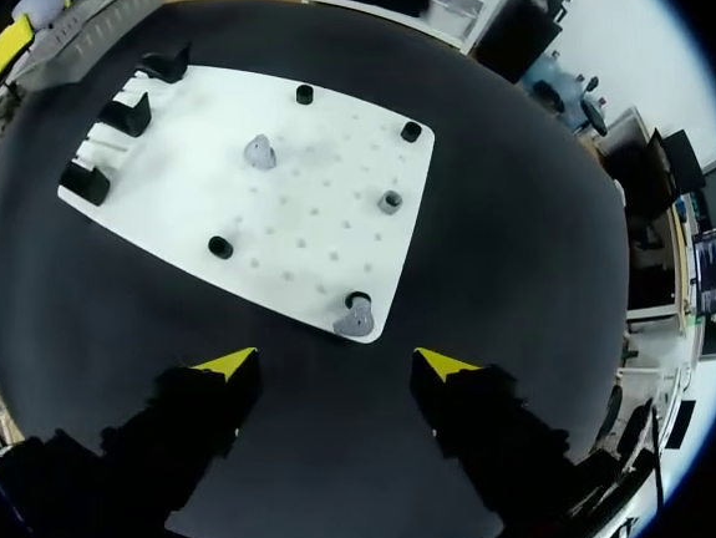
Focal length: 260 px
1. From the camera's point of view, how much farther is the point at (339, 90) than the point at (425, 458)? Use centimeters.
3.0
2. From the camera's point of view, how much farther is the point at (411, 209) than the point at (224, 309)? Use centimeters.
2.7
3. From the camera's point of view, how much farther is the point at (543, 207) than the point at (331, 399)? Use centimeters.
5.7
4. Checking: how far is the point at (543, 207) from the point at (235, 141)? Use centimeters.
26.0
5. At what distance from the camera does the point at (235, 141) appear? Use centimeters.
14.6
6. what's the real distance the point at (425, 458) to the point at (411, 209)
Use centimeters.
17.0
